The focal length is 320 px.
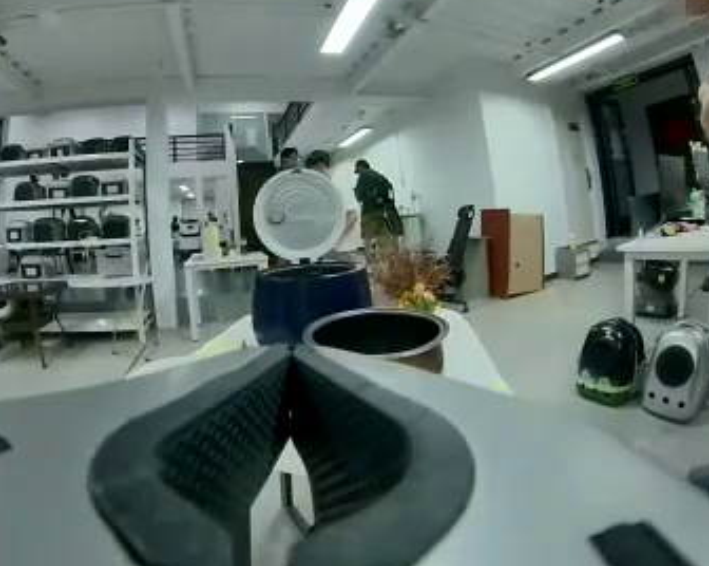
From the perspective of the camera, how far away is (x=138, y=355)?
2384 mm

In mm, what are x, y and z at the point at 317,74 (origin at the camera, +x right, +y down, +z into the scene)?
(-379, -2467, 3253)

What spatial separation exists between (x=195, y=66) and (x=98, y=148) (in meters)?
1.381

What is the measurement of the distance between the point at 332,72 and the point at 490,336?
3.274 meters

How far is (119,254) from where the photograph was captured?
254.3 centimetres

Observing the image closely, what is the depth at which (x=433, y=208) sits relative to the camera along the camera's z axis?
447.4cm

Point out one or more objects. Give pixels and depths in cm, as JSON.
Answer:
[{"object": "pot", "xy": [372, 336], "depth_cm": 60.4}]

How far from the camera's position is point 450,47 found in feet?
9.522

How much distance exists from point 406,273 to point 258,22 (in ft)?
8.701

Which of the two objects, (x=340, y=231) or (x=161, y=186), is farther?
(x=161, y=186)

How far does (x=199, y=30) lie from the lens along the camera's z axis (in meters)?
1.964

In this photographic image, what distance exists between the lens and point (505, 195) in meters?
3.550

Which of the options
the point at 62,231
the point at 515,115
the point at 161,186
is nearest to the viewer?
the point at 62,231

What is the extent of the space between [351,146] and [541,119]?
311.0cm

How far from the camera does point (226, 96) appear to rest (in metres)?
2.981

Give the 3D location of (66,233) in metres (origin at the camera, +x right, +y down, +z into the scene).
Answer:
(-2.798, -0.319, 2.350)

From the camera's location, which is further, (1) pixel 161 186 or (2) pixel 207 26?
(1) pixel 161 186

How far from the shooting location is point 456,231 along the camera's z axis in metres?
3.378
